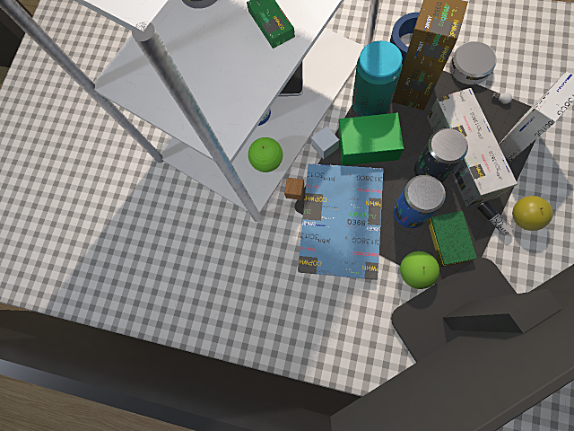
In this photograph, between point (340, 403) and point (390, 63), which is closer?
point (390, 63)

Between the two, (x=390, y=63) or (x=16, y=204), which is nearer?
(x=390, y=63)

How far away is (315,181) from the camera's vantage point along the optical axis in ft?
2.64

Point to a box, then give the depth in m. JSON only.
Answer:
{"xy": [483, 153], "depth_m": 0.732}

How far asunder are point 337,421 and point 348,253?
292mm

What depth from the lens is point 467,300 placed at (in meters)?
0.73

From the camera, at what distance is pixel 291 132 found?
850 millimetres

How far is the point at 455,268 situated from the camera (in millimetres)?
758

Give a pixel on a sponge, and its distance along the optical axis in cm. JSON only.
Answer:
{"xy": [451, 239], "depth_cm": 74.2}

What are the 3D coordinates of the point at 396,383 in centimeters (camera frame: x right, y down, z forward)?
(15.8, 24.2, 58.6)

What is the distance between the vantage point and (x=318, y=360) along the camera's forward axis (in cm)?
73.8

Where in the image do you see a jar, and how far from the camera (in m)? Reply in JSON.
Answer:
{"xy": [376, 78], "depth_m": 0.711}

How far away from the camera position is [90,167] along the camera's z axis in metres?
0.88

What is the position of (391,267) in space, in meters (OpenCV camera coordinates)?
(0.198, 0.098, 0.770)

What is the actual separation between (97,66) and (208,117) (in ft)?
1.76

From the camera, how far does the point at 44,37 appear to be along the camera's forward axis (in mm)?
496

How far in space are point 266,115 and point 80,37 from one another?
519mm

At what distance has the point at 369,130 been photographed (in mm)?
784

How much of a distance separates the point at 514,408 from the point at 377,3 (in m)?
0.70

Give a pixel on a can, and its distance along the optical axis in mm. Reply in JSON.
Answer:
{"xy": [419, 201], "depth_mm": 672}

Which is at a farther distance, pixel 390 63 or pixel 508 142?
pixel 508 142
